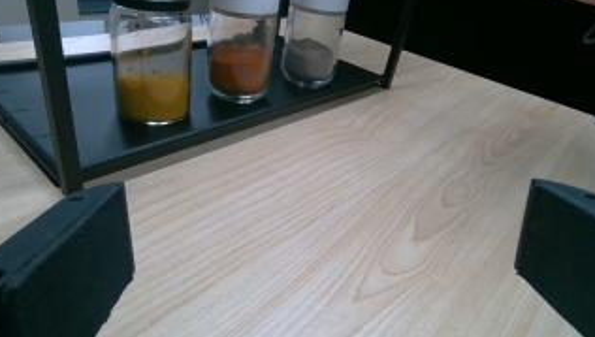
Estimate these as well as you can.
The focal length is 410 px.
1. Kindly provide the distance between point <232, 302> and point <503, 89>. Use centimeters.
63.7 cm
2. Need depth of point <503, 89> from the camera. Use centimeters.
69.8 cm
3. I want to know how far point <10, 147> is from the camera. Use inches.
12.8 in
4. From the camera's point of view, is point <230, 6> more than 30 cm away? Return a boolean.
True
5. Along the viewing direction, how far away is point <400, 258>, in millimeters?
289 mm
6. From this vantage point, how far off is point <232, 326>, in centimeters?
22.0 cm
